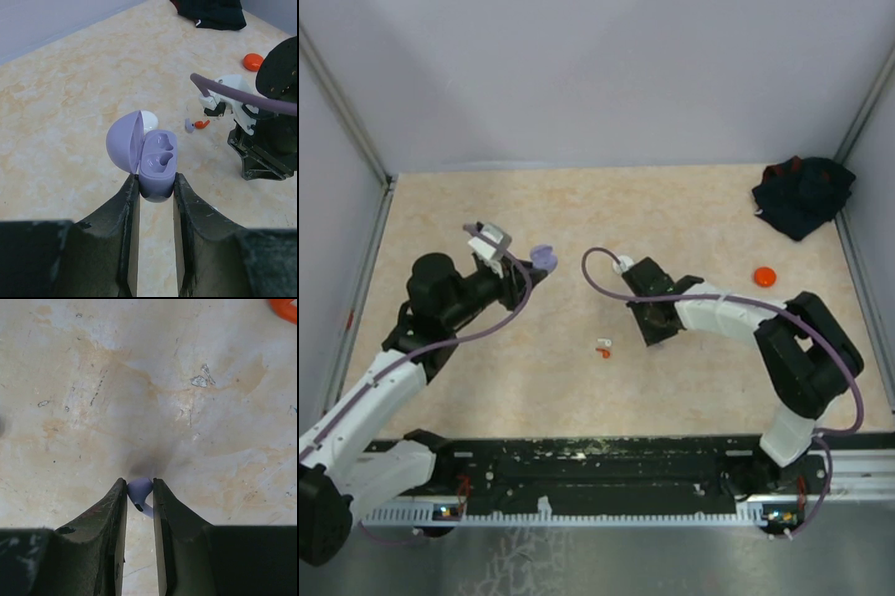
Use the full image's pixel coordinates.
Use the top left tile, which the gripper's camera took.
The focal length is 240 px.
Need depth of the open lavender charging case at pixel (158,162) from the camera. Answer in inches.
5.3 in or so.
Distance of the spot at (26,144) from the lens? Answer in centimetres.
I'd estimate 41.7 cm.
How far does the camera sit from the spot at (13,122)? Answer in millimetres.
439 mm, roughly.
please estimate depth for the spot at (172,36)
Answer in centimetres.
That's 60.4 cm.
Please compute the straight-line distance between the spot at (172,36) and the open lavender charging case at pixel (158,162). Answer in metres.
Roughly 0.553 m.
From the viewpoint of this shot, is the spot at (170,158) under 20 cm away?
yes
